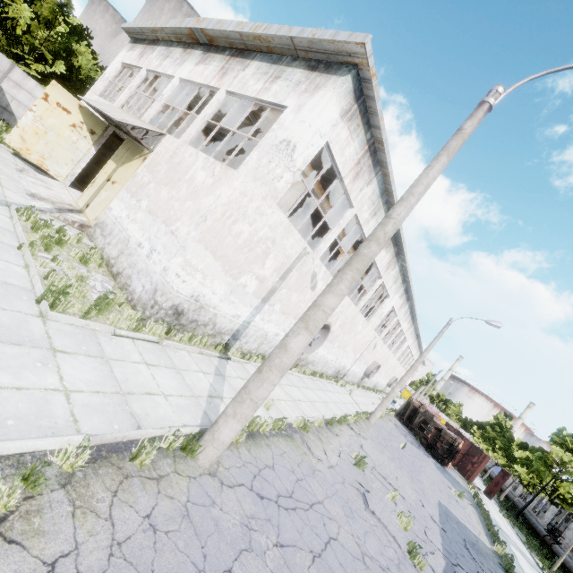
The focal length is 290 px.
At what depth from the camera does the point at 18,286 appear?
5.99m

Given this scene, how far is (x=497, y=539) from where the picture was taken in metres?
14.5

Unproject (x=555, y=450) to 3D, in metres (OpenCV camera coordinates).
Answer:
(23.42, 14.30, 24.94)

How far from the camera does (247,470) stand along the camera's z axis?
19.8 feet

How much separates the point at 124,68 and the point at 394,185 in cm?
1948

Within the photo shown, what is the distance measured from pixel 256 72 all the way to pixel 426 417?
3164 centimetres

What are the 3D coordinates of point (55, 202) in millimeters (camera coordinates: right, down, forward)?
(-9687, -3504, 11992)

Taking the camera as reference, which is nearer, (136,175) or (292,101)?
(292,101)

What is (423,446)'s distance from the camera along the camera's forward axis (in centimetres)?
2653

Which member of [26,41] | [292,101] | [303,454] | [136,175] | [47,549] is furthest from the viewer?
[26,41]

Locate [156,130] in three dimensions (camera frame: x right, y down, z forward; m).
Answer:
(-5.30, -6.36, 11.66)

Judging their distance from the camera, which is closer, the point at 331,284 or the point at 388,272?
the point at 331,284

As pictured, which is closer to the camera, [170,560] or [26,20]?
[170,560]

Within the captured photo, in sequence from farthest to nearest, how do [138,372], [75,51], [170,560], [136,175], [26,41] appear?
1. [75,51]
2. [26,41]
3. [136,175]
4. [138,372]
5. [170,560]

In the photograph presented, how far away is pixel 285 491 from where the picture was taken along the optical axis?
20.6ft

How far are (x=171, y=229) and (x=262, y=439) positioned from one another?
6.96 meters

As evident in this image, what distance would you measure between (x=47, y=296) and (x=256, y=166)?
20.5 feet

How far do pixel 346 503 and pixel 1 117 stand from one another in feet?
98.6

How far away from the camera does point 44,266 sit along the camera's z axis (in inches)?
287

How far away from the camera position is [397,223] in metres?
5.32

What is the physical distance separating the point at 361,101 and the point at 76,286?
9.98 m

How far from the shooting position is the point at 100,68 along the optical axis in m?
26.2

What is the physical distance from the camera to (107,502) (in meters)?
3.59
